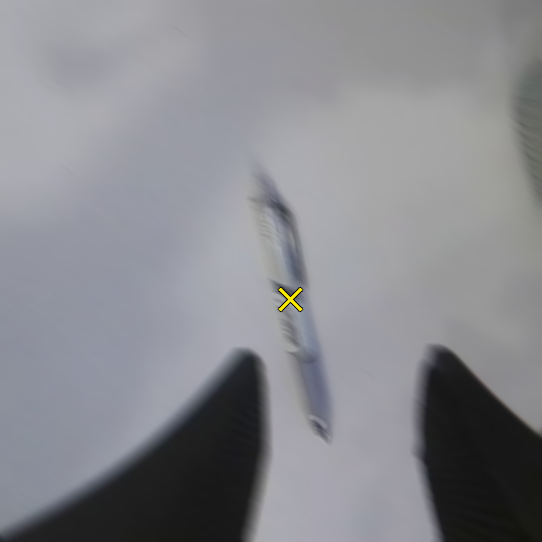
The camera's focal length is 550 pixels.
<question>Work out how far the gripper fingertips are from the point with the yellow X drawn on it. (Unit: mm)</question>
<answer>159</answer>
